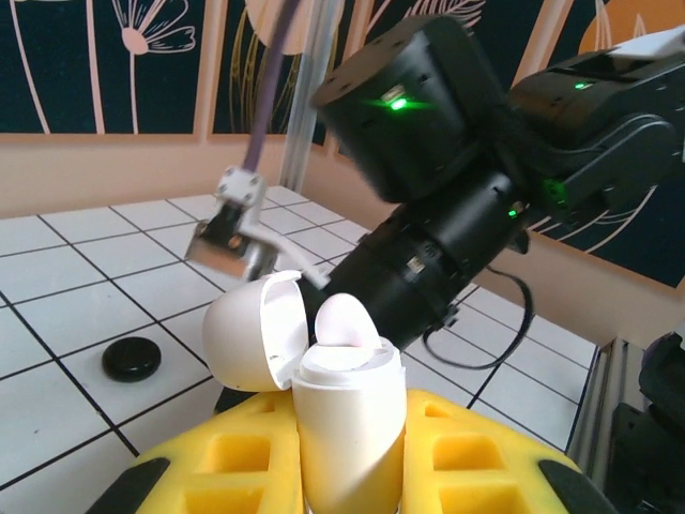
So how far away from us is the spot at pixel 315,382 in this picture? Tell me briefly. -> Maybe 0.071 meters.
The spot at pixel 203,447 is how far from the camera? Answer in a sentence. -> The spot at pixel 203,447 sits about 0.066 meters away.
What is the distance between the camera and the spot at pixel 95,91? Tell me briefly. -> Roughly 0.597 meters.
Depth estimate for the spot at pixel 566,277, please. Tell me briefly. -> 0.722 meters from the camera.
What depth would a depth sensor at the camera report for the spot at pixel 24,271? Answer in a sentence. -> Its depth is about 0.475 meters.
